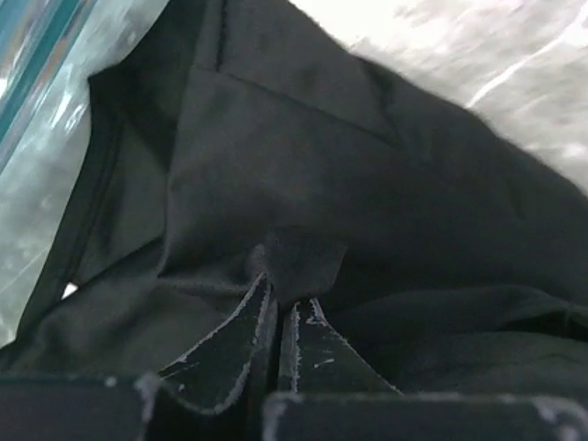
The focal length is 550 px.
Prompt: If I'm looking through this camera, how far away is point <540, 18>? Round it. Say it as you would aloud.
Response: Twenty centimetres

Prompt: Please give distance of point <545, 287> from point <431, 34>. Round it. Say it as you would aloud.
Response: Eleven centimetres

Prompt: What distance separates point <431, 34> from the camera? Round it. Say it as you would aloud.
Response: Twenty-one centimetres

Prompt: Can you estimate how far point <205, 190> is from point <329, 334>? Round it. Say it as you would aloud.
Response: Thirteen centimetres

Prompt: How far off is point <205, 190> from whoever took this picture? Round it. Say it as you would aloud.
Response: Twenty-two centimetres

